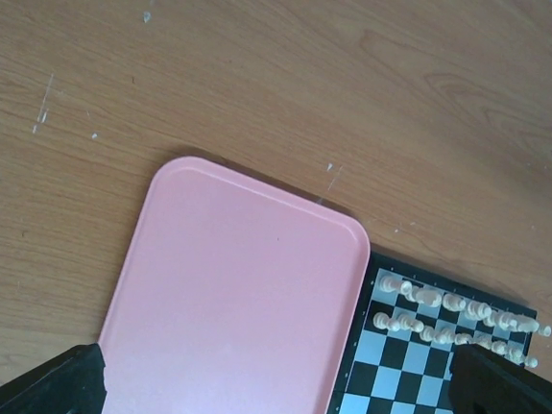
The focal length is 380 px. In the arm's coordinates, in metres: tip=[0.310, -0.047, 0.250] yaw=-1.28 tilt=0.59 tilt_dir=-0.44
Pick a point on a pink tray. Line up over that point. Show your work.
Pink tray: pixel (226, 327)
Going straight down, the gripper lands at: (161, 273)
Gap right in the picture ~ 0.055 m
Gap up in the picture ~ -0.050 m
Picture right, in the arm's axes = (cos(yaw), sin(yaw)) = (cos(-1.28), sin(-1.28)) = (0.287, -0.958)
Picture up, in the arm's axes = (-sin(yaw), cos(yaw)) = (0.958, 0.287)
Move = gap right * picture right + gap up * picture up = 0.055 * (0.287, -0.958) + (-0.050) * (0.958, 0.287) = (-0.032, -0.067) m
Goal = tip + move = (0.310, -0.047) + (-0.032, -0.067) = (0.278, -0.114) m
Distance to move = sqrt((-0.032)**2 + (-0.067)**2) = 0.074 m
Lined up already (within 0.02 m)? 0.074 >= 0.02, so no
